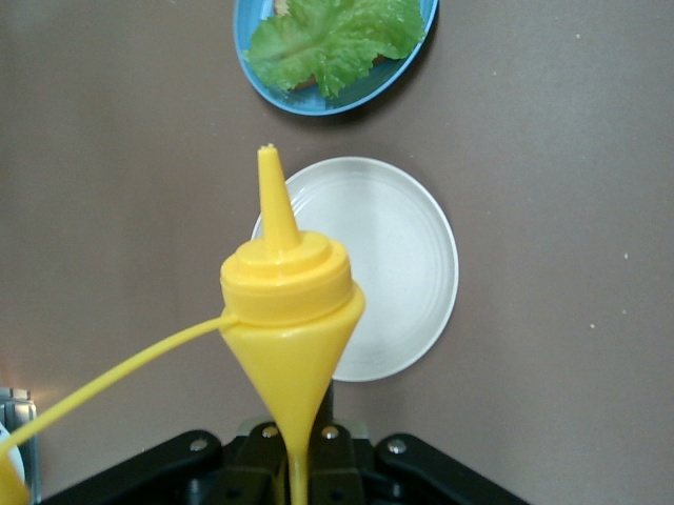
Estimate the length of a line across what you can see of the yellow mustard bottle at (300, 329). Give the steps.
Actual size ≈ 3.6 cm
Edges: (226, 308), (345, 343)
Size in pixels = √((345 − 226)² + (343 − 308)²) = 124 px
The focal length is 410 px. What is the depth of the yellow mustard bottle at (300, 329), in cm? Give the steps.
Distance = focal length × actual size ÷ size in pixels = 410 × 3.6 ÷ 124 = 11.9 cm
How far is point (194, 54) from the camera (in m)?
0.43
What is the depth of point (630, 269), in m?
0.30
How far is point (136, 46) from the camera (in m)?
0.46
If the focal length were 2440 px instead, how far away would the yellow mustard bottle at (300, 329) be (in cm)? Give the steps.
Distance = focal length × actual size ÷ size in pixels = 2440 × 3.6 ÷ 124 = 70.8 cm
